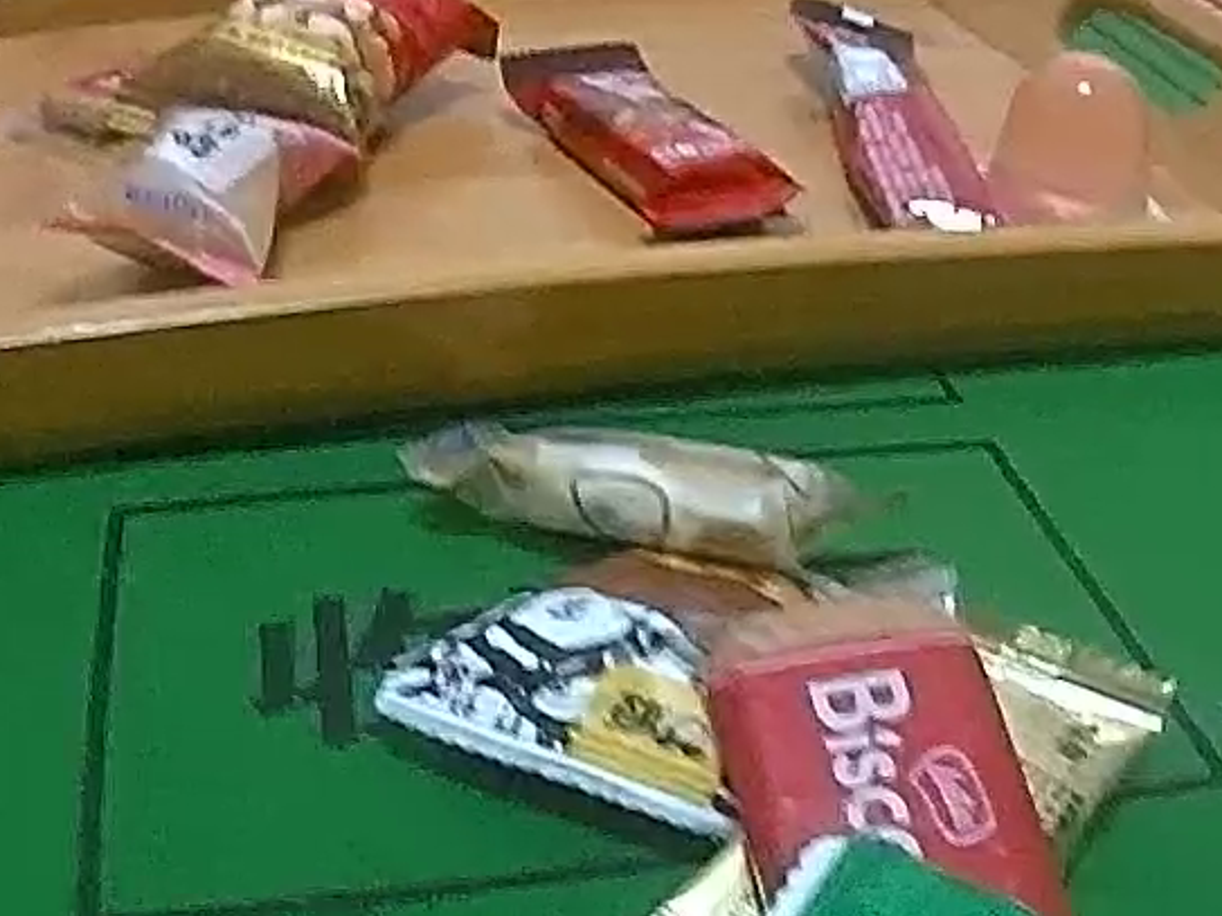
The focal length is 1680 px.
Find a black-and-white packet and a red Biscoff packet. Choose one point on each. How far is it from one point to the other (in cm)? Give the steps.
Black-and-white packet: at (554, 694), depth: about 21.4 cm
Red Biscoff packet: at (881, 773), depth: about 20.1 cm
Difference across the image: about 4.3 cm
Depth difference = 21.4 - 20.1 = 1.3 cm
Total distance = sqrt(difference across the image^2 + depth difference^2) = sqrt(4.3^2 + 1.3^2) = 4.5 cm
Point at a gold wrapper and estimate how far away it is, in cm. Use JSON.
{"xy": [1083, 716], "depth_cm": 22.2}
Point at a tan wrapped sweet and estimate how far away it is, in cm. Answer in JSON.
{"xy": [633, 491], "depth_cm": 24.9}
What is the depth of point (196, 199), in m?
0.291
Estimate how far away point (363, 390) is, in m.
0.283
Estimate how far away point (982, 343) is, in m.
0.331
